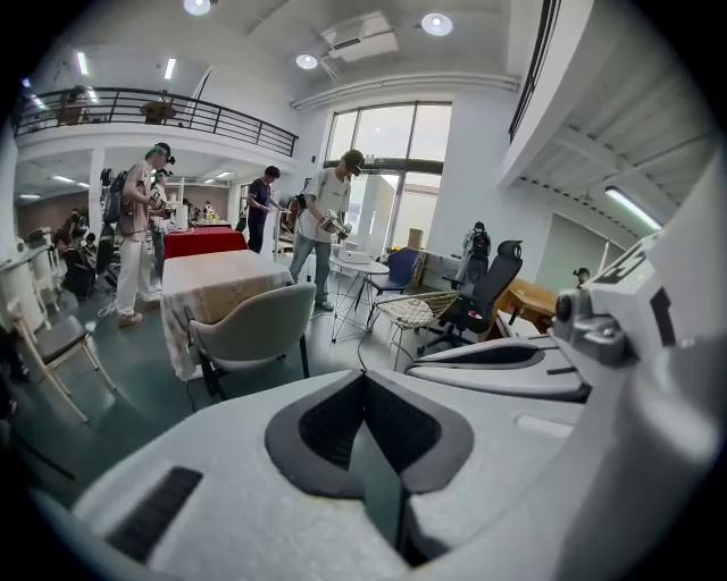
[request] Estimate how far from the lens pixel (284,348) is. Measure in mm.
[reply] 549 millimeters
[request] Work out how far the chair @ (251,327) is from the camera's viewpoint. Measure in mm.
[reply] 405 millimeters
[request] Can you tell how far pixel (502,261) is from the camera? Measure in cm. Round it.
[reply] 124 centimeters
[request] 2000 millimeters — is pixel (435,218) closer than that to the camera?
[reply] Nope
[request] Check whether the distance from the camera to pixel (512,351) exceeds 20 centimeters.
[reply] Nope
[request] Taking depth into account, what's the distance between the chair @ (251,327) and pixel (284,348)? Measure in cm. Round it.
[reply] 18 centimeters
